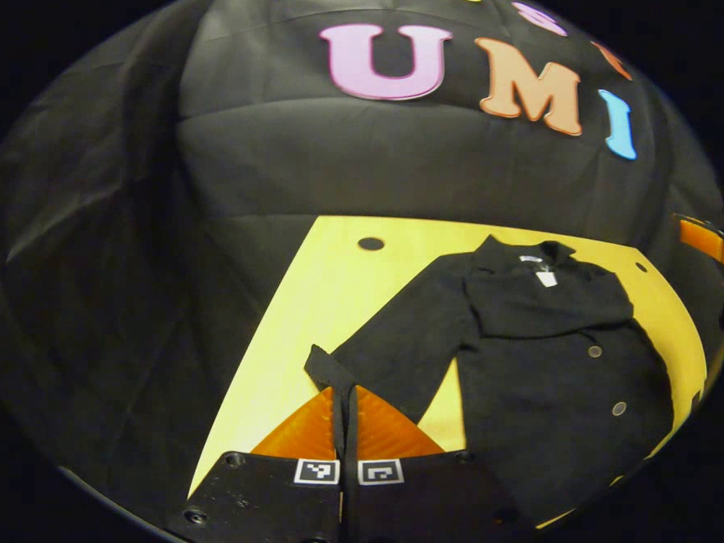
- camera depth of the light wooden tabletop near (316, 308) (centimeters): 34.3
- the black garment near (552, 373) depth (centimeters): 22.1
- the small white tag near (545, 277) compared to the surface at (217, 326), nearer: small white tag near (545, 277)
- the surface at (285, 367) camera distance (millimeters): 262
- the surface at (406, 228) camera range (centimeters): 54.5
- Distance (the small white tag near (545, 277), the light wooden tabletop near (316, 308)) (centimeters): 38.2
